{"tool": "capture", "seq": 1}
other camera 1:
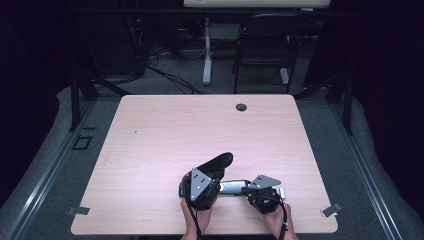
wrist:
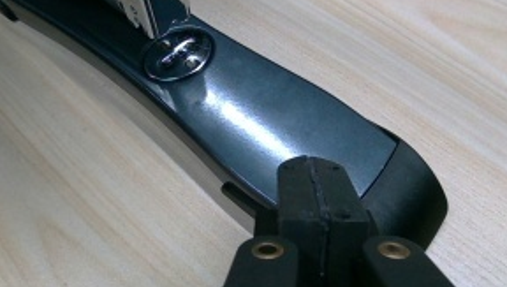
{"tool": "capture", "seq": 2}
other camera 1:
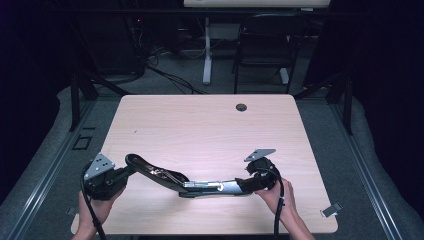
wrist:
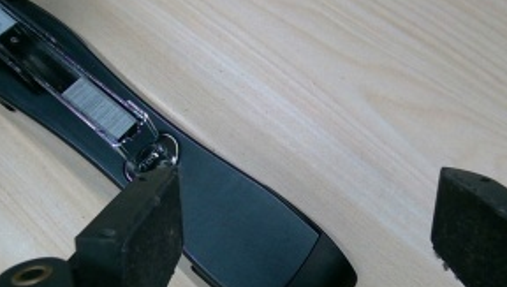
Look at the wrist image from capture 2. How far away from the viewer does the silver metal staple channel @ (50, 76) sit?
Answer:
Depth: 17.1 centimetres.
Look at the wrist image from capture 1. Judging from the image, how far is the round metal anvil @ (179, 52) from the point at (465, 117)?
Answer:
Approximately 11.3 centimetres.
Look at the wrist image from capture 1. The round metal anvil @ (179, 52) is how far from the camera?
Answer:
14.4 centimetres, roughly.
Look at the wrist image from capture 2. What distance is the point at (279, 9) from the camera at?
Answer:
The point at (279, 9) sits about 23.4 centimetres away.
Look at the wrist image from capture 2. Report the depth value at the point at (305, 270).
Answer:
Depth: 15.9 centimetres.
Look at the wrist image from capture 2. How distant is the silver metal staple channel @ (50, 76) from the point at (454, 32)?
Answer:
Around 21.7 centimetres.
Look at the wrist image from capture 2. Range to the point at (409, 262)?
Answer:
It's roughly 17.2 centimetres from the lens.
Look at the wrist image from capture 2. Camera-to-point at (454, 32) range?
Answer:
Approximately 22.4 centimetres.
